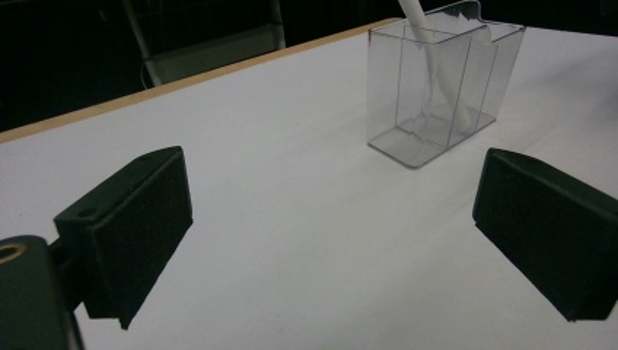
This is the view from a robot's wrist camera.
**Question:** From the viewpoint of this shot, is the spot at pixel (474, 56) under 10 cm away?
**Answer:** No.

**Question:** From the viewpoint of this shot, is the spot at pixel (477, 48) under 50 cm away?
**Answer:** Yes.

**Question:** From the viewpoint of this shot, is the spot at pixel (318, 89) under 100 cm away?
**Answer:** Yes.

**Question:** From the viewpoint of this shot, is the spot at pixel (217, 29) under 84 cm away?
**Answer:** No.

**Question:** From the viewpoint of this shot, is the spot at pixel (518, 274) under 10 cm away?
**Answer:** No.

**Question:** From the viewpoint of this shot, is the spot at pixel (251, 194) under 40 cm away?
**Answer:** Yes.

